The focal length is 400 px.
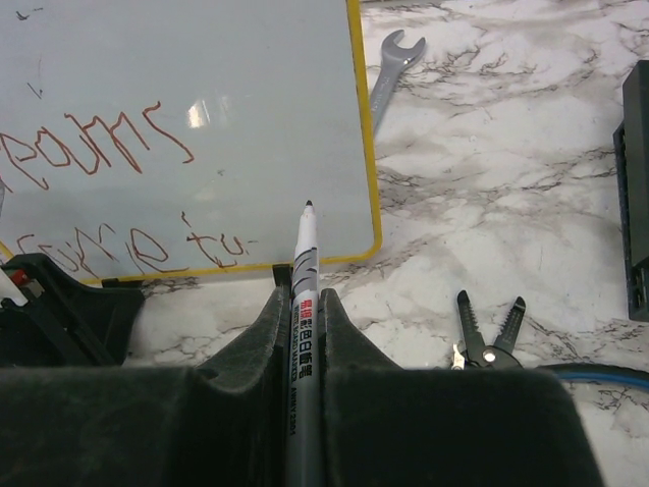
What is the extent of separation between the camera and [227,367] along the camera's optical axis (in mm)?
81

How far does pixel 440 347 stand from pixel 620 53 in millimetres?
321

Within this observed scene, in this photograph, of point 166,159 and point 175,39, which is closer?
point 175,39

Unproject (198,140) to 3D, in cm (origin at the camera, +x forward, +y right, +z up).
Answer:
(24.8, -7.8, 6.4)

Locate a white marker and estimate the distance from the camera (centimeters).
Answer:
(305, 275), 14.7 centimeters

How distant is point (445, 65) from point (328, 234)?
224mm

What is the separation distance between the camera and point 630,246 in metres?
0.283

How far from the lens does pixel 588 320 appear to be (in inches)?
10.87

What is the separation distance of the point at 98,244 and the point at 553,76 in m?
0.417

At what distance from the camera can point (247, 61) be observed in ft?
0.714

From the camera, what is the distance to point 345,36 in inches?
8.27

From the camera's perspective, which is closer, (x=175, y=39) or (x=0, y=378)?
(x=0, y=378)

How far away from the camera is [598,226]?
0.301 meters

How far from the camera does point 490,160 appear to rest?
0.339 m

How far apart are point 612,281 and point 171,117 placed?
32.0 centimetres

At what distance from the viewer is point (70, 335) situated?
243mm

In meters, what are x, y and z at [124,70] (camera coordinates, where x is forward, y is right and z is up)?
(0.218, -0.110, 0.095)

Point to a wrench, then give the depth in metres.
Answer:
(390, 70), 0.393 metres

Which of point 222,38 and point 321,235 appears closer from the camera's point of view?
point 222,38
